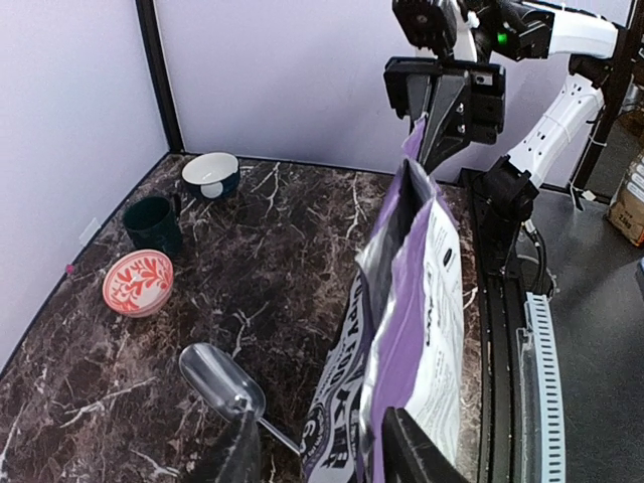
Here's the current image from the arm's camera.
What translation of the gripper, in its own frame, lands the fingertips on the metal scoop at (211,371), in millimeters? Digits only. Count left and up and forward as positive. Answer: [120, -196, 211]
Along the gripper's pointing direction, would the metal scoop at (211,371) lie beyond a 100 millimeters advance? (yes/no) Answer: yes
